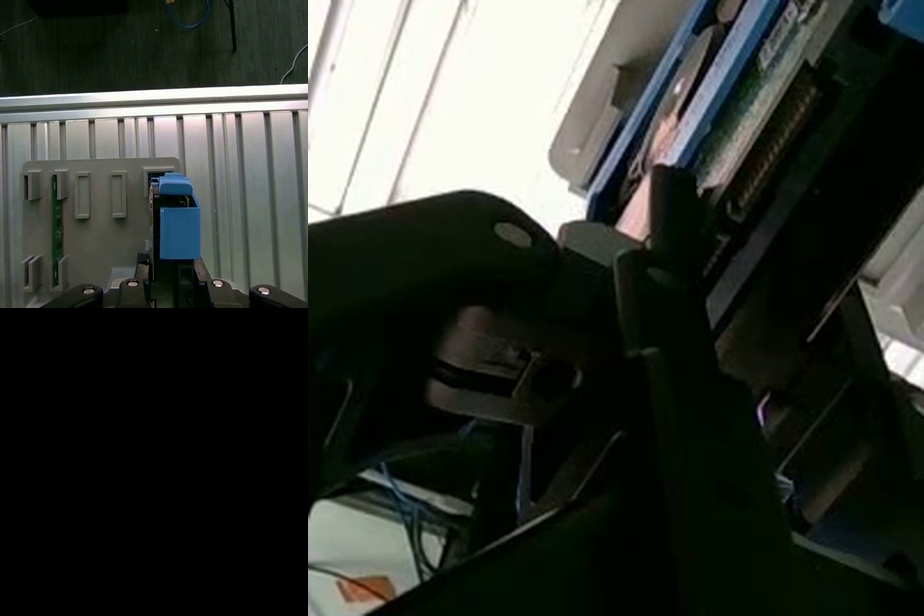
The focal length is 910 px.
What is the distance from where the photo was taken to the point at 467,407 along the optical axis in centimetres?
10.8

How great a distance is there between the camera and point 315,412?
0.079m

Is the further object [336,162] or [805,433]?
[336,162]

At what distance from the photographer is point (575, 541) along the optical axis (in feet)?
0.267

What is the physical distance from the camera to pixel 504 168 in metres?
0.345

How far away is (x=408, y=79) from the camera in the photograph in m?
0.331

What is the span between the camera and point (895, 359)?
1.223ft

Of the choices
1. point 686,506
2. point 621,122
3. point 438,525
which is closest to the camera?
point 686,506

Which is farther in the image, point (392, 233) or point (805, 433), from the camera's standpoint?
point (805, 433)

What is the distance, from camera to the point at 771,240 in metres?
0.126

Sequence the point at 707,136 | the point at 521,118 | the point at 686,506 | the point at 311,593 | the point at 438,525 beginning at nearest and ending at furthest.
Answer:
the point at 686,506, the point at 707,136, the point at 521,118, the point at 438,525, the point at 311,593

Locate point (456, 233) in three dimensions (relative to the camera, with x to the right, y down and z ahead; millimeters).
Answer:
(-18, -9, 108)

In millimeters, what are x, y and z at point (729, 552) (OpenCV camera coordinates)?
(10, 21, 76)

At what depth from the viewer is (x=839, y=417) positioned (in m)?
0.127

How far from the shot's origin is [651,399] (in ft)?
0.299

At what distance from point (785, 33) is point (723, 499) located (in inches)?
3.68

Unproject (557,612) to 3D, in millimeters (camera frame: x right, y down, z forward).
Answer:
(-5, 25, 74)

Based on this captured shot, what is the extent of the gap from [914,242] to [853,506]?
0.759 ft

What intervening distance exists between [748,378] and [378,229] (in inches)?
2.31

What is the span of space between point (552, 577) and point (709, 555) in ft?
0.044

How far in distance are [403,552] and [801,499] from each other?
1377mm

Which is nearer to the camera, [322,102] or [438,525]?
[322,102]

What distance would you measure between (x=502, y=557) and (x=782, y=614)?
2.4cm
